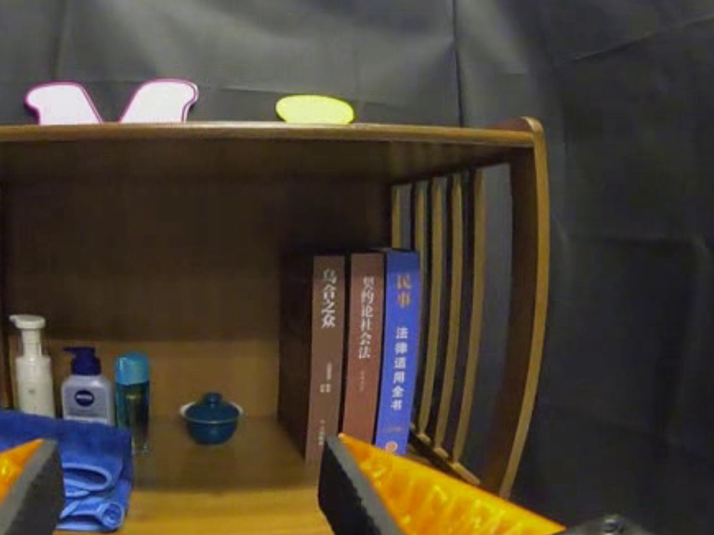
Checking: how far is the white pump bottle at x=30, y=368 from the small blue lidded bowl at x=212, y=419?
0.22 m

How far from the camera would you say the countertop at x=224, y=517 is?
0.43 m

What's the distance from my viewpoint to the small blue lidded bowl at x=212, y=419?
0.58 m

